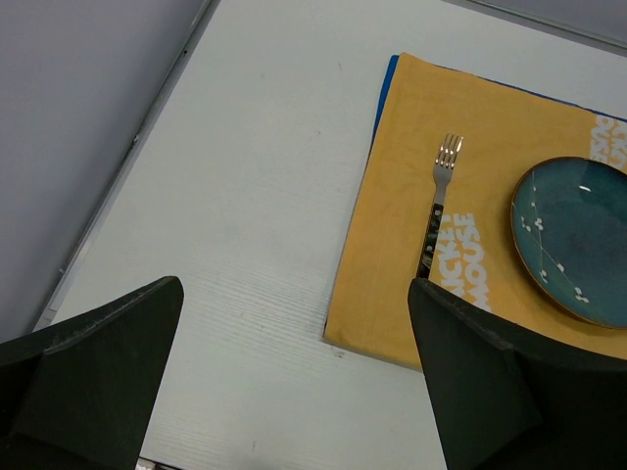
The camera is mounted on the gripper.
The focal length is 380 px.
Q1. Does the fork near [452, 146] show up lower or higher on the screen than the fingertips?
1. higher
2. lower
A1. 1.

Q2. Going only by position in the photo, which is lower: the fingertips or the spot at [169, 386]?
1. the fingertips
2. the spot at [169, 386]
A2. 2.

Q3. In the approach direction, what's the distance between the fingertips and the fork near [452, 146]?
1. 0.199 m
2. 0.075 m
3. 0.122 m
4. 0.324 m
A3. 4.

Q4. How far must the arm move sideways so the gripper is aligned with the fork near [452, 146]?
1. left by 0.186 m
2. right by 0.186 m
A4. 2.

